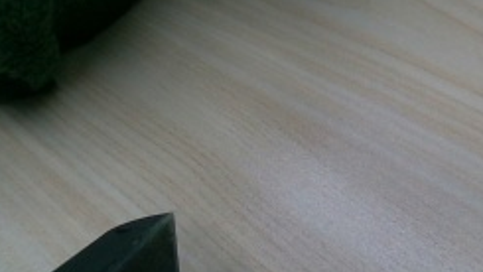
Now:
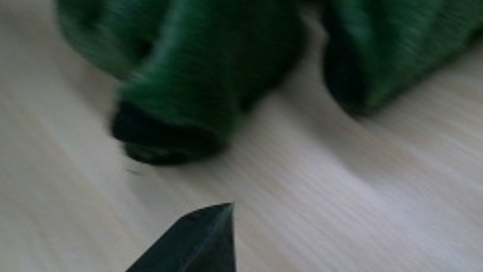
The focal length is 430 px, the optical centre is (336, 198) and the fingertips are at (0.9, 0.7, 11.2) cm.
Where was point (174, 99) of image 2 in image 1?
out of view
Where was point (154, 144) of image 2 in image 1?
out of view
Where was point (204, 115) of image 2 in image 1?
[15, 62]
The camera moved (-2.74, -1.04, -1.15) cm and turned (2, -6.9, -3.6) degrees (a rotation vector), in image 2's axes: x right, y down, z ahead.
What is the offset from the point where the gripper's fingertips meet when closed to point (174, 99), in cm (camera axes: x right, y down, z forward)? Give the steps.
Match in image 1: out of view, so can't triangulate
Depth by eye ≈ 12.5 cm
Right of the camera = (x - centre x) · depth / focal length = (174 - 336) · 12.5 / 430 = -4.7 cm
Down from the camera = (y - centre y) · depth / focal length = (99 - 198) · 12.5 / 430 = -2.9 cm
Offset = (right, down, depth) - fingertips = (-4.7, -2.9, 12.5) - (0.9, 0.7, 11.2) = (-5.6, -3.6, 1.3) cm
Between the fingers? no
